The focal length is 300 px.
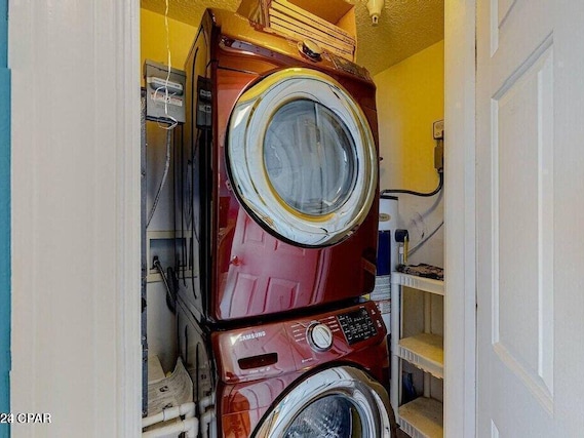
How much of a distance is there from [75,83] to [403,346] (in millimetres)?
1564

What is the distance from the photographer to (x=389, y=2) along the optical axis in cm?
140

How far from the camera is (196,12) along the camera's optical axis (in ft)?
4.77

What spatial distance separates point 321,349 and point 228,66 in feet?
2.94

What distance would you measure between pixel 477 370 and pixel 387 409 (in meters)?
0.35

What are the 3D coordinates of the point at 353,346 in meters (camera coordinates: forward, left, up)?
(0.99, -0.21, -0.43)

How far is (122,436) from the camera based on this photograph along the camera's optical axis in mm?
415

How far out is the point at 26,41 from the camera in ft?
1.18

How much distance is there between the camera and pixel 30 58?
14.2 inches

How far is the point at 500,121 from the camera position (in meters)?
0.75

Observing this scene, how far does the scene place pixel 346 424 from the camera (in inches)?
44.6

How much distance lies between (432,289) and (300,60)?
1063 mm

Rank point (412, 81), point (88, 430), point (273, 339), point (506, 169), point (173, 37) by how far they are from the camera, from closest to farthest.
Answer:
point (88, 430) < point (506, 169) < point (273, 339) < point (173, 37) < point (412, 81)

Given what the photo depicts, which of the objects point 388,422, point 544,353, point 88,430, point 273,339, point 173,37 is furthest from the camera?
point 173,37

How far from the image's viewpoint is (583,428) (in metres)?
0.39

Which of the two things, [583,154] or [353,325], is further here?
[353,325]

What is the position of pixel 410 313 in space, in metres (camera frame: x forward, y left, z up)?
(1.75, -0.70, -0.56)

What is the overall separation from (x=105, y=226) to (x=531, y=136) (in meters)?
0.75

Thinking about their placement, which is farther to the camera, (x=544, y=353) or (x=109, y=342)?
(x=544, y=353)

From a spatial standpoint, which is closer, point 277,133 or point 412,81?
point 277,133

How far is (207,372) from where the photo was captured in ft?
2.88

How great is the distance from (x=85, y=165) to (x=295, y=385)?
2.58 feet

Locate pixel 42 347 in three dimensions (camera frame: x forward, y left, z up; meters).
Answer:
(0.36, 0.29, -0.15)
